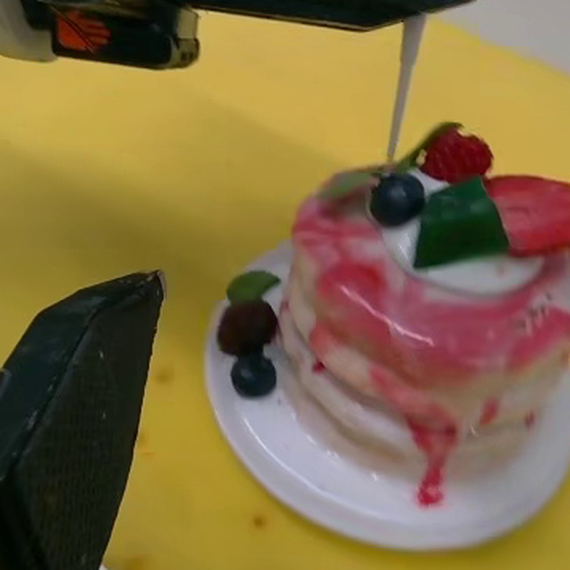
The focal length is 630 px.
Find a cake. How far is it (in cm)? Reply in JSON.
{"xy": [439, 302], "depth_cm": 15.0}
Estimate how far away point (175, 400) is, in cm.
19.6
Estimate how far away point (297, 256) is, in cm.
17.3
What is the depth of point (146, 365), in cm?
9.5
